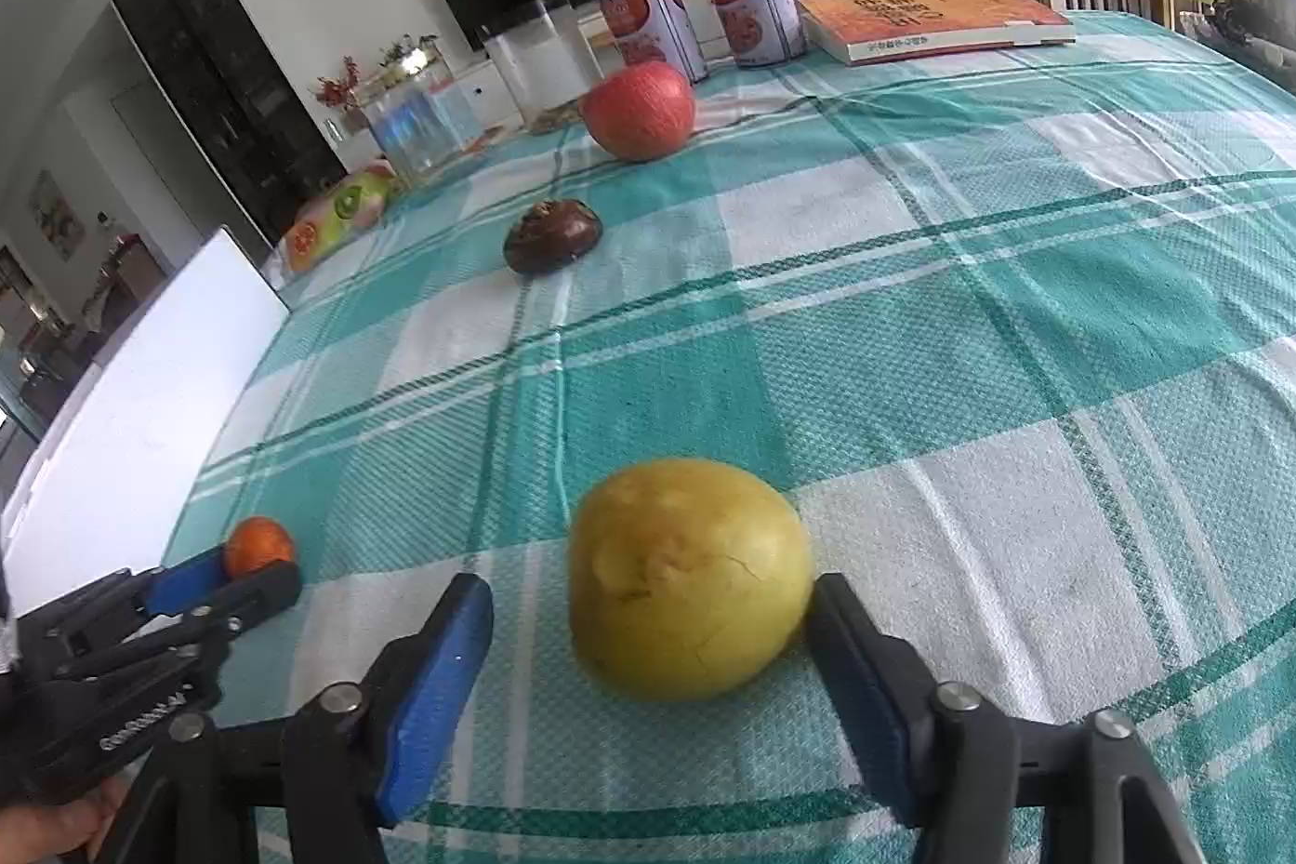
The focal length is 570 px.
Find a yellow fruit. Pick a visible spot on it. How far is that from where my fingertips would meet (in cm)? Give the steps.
Where the fingertips would meet: at (650, 592), depth ≈ 12.9 cm
Yellow fruit: at (691, 564), depth ≈ 9.2 cm
Ahead = object depth - fingertip depth = 9.2 - 12.9 = -3.7 cm
Right of the fingertips ≈ 0.6 cm
Down from the fingertips ≈ -1.5 cm
Distance = √(ahead² + right² + down²) = √((-3.7)² + 0.6² + (-1.5)²) = 4.0 cm
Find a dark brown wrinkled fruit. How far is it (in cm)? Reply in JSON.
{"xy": [556, 232], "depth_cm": 24.9}
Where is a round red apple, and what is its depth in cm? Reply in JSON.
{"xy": [639, 115], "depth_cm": 28.6}
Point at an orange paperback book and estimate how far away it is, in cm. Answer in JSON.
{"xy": [866, 27], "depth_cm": 32.0}
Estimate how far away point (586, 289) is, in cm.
24.3
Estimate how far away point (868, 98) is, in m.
0.282
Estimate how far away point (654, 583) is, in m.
0.092
